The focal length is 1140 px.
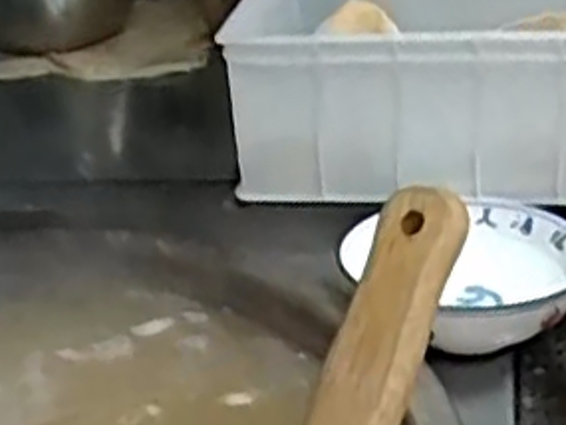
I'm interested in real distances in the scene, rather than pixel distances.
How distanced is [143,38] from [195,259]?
45.7cm

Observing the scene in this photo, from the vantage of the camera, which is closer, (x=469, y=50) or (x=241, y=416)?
(x=241, y=416)

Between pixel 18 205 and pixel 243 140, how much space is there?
0.27 metres

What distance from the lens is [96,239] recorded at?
1087 millimetres

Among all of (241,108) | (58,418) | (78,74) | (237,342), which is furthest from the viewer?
(78,74)

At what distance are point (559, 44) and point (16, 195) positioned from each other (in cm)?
57.6

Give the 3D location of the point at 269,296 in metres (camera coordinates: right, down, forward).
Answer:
(-0.012, 0.070, 0.958)

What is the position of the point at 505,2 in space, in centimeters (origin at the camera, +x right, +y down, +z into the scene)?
(24.7, -23.2, 126.7)

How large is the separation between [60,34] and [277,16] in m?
0.48

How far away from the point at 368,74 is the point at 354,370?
59.8cm

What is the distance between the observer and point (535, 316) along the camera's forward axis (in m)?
0.91

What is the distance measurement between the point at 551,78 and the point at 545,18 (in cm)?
28.8

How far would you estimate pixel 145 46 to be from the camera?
4.667 feet

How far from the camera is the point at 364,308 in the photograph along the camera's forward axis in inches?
17.95

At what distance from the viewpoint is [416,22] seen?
128.2cm

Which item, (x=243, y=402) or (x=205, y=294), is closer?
(x=243, y=402)

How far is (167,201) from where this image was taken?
1.12 meters

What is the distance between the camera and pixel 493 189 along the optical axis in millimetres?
1047

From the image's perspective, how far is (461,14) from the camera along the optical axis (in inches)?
50.21

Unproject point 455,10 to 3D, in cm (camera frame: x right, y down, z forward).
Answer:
(19.3, -22.5, 127.6)

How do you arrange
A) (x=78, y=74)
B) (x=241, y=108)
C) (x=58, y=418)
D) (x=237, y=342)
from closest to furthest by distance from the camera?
(x=58, y=418) < (x=237, y=342) < (x=241, y=108) < (x=78, y=74)

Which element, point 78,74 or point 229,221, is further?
point 78,74

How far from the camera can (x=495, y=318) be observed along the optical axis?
88.5 centimetres
